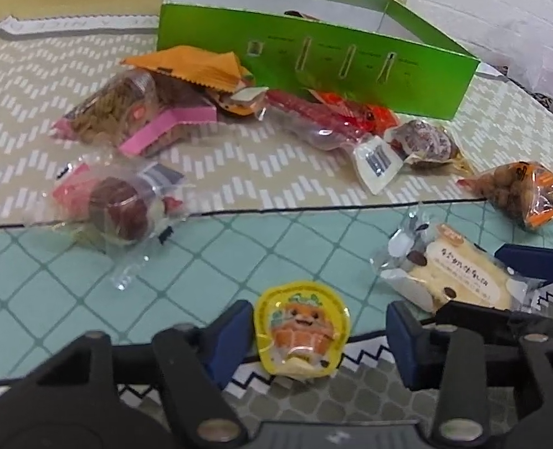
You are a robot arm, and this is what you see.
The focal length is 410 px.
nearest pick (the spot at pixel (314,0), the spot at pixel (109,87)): spot at pixel (109,87)
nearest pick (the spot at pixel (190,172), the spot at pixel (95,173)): spot at pixel (95,173)
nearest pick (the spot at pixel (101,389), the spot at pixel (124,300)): spot at pixel (101,389)
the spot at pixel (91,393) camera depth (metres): 0.068
